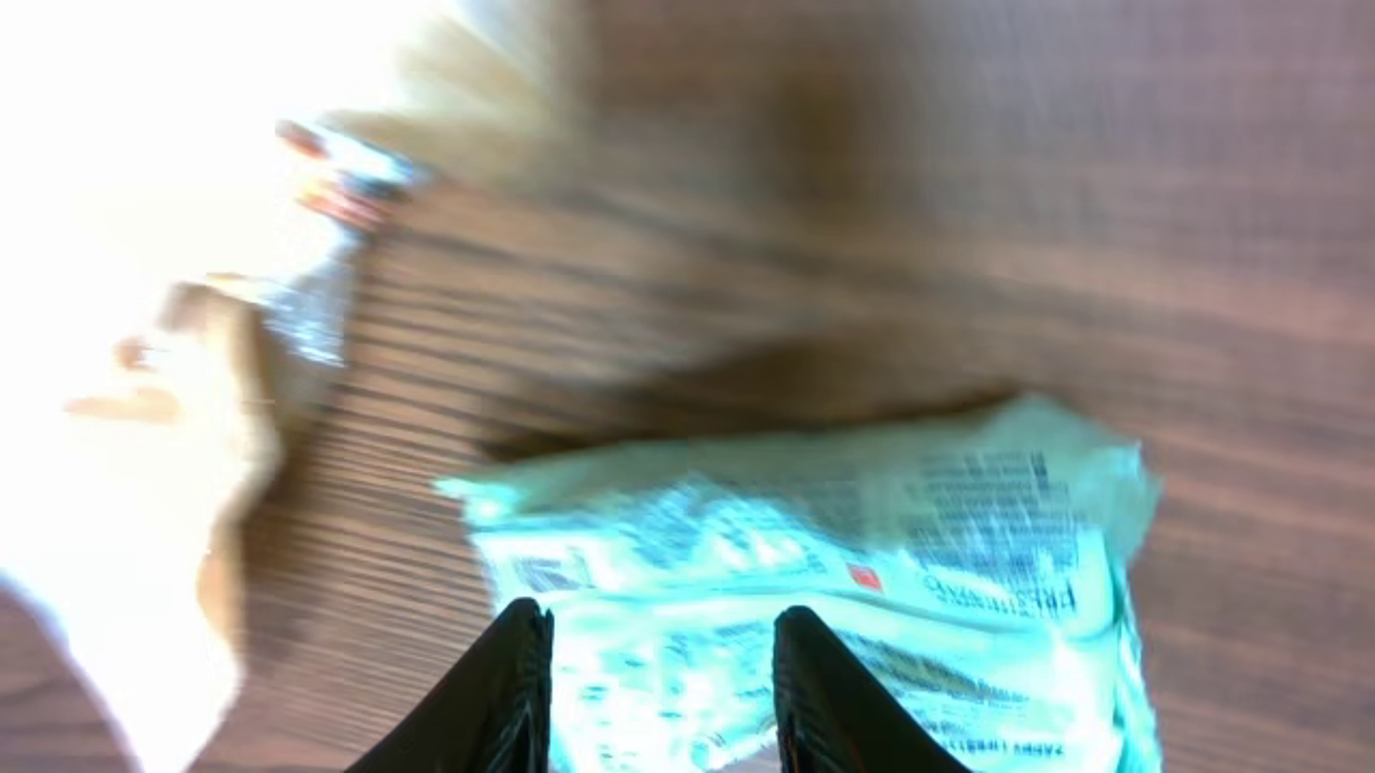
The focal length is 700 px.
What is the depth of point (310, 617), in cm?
17.8
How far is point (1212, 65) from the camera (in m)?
0.099
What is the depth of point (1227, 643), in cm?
13.1
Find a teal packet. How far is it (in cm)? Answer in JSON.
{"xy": [948, 529], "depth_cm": 10.5}
